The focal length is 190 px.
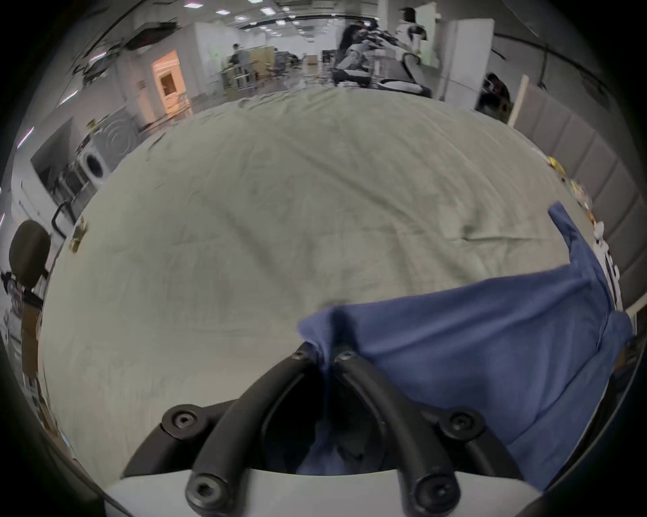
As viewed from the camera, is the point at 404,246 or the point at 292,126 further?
the point at 292,126

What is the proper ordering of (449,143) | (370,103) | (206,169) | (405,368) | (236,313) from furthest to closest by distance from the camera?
1. (370,103)
2. (449,143)
3. (206,169)
4. (236,313)
5. (405,368)

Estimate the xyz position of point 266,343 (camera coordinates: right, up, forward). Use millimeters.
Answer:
(-35, -52, 108)

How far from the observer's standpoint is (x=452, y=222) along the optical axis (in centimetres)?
15.6

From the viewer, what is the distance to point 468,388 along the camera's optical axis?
79mm

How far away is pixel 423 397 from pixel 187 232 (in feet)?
0.764

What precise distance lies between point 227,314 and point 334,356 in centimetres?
7.8

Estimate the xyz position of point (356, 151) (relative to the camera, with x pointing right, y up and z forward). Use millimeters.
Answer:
(42, 139, 220)

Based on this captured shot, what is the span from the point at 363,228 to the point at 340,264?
0.039 metres

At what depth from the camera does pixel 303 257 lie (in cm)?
13.9

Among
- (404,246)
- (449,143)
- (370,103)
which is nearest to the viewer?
(404,246)

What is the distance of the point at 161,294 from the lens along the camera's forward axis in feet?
0.412

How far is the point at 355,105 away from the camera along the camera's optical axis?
355mm

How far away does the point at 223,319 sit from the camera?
116mm

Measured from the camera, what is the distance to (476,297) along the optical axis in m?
0.108

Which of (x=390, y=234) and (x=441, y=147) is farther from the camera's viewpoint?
(x=441, y=147)

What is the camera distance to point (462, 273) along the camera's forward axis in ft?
0.416

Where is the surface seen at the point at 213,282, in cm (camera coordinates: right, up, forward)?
(-8.4, -1.7, 13.1)

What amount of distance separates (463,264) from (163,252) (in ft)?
0.902

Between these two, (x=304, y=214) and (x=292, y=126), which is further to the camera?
(x=292, y=126)

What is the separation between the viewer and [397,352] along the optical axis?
0.099 meters

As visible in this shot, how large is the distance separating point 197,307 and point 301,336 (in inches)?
3.21

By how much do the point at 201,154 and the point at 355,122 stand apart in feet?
0.902
